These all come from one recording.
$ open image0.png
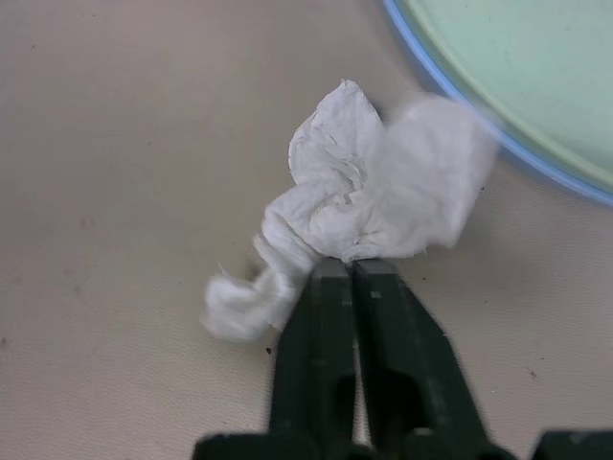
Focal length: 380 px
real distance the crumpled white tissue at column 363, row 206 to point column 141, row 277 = 6.9 cm
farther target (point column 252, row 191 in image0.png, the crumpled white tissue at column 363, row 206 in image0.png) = point column 252, row 191 in image0.png
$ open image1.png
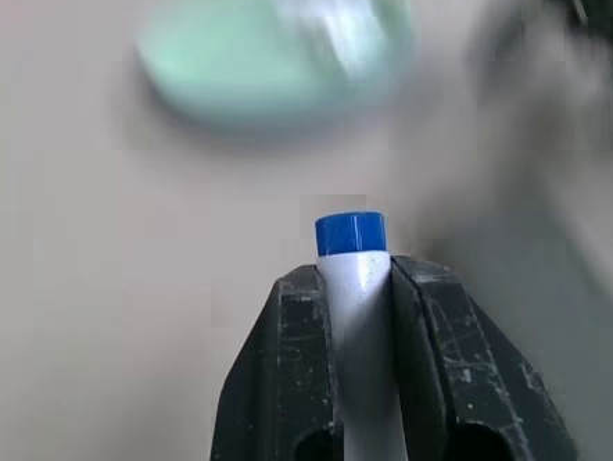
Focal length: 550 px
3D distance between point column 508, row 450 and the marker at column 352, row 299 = 3.7 cm
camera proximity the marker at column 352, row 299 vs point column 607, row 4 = the marker at column 352, row 299
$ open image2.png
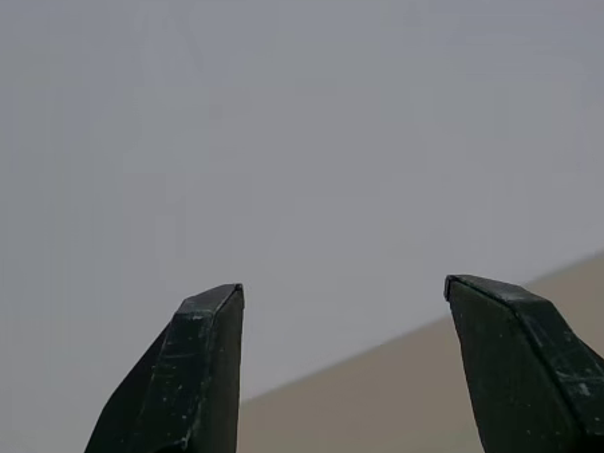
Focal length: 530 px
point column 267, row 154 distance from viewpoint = 58.5 cm
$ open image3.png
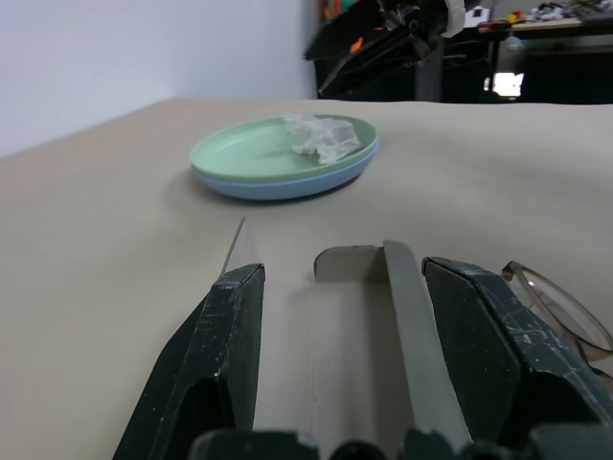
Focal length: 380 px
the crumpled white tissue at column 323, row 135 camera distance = 38.4 cm
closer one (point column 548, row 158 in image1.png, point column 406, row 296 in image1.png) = point column 406, row 296 in image1.png
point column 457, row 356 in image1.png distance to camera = 6.7 cm
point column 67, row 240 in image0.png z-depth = 11.3 cm
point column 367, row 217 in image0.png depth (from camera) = 9.6 cm
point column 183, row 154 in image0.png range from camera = 11.9 cm
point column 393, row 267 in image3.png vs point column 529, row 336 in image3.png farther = point column 393, row 267 in image3.png
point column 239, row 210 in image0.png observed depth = 11.8 cm
